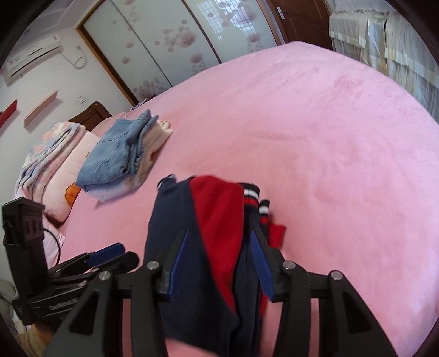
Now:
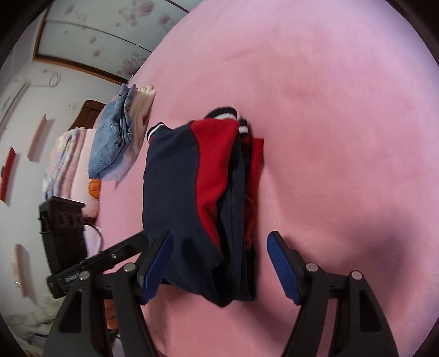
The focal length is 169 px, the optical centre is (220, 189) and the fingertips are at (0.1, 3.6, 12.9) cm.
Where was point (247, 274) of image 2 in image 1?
[257, 338]
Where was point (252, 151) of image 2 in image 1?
[270, 233]
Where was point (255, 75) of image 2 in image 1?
[290, 166]
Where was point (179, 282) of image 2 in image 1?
[183, 334]
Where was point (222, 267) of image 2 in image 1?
[236, 330]
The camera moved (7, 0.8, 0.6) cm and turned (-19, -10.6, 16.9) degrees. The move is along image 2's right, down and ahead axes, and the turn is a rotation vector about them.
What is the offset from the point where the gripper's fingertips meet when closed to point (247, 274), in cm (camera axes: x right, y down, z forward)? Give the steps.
Match in image 1: (257, 338)
Lens distortion: too large to triangulate
Depth ≈ 12.5 cm
Right of the camera ≈ 2.2 cm
Down from the camera ≈ 7.0 cm
Offset = (right, down, depth) − fingertips = (2.2, 7.0, 12.5) − (0.1, 3.6, 12.9) = (2.1, 3.4, -0.4) cm
Between the fingers? no
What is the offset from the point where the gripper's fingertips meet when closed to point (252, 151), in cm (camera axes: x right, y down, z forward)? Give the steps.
Match in image 1: (270, 233)
Lens distortion: too large to triangulate
Depth ≈ 15.2 cm
Right of the camera = (x − centre x) × depth / focal length = (252 − 220) × 15.2 / 169 = 2.9 cm
Down from the camera = (y − centre y) × depth / focal length = (151 − 189) × 15.2 / 169 = -3.4 cm
Offset = (right, down, depth) − fingertips = (2.9, -3.4, 15.2) − (0.1, 3.6, 12.9) = (2.8, -7.0, 2.3) cm
Between the fingers? no
